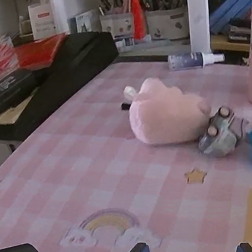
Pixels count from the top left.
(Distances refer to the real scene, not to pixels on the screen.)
Now find how far the spot at pixel (230, 166) is from the spot at pixel (94, 41). -> roughly 494 mm
The spot at pixel (229, 188) or the spot at pixel (44, 12), farther from camera? -> The spot at pixel (44, 12) is further.
I'd like to know the distance between the spot at pixel (198, 62) and the spot at pixel (150, 232). -> roughly 422 mm
How far back from the lens is the spot at pixel (120, 200)? -> Approximately 322 mm.
depth from camera for the spot at pixel (198, 62) -> Looks like 599 mm.
Given the spot at pixel (94, 41) and the spot at pixel (150, 232), return the one farther from the camera. -> That would be the spot at pixel (94, 41).
What is the depth value of the spot at pixel (230, 166)? -> It's about 332 mm away.
Checking: how far is the spot at pixel (120, 200) from the spot at pixel (229, 188)? -> It comes to 123 mm.
